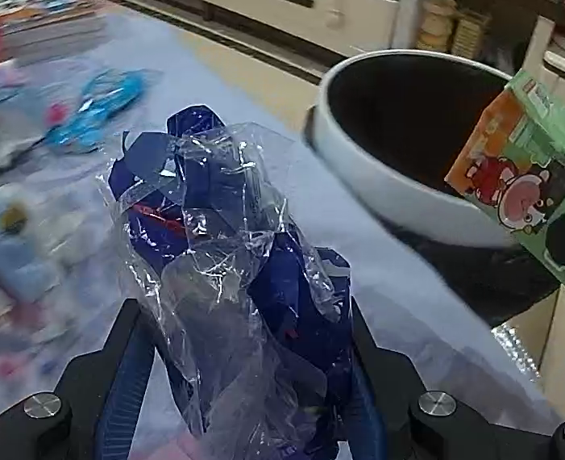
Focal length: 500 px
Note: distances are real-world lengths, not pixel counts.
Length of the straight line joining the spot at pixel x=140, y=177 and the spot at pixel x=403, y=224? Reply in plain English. The spot at pixel x=140, y=177 and the spot at pixel x=403, y=224 are 0.205 metres apart.
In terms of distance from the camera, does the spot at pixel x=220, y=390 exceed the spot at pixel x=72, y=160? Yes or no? no
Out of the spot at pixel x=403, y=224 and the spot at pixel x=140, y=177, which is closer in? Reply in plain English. For the spot at pixel x=403, y=224 versus the spot at pixel x=140, y=177, closer to the camera is the spot at pixel x=140, y=177.
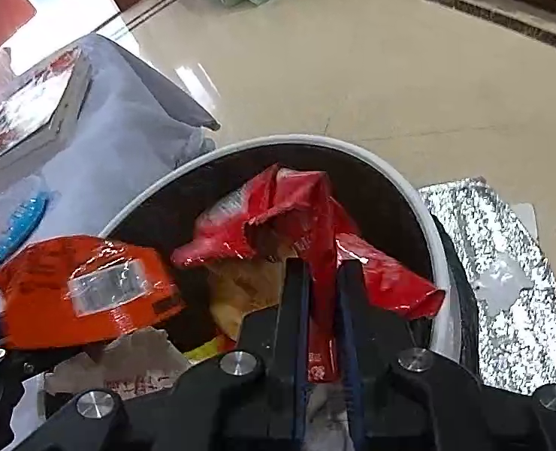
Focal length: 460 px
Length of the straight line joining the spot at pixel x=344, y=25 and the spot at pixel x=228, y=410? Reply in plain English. The spot at pixel x=344, y=25 and the spot at pixel x=228, y=410 are 1.432 metres apart.
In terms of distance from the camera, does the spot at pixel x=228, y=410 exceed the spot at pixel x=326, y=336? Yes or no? no
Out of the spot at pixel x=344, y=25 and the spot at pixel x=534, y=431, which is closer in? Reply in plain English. For the spot at pixel x=344, y=25 versus the spot at pixel x=534, y=431, closer to the camera is the spot at pixel x=534, y=431.
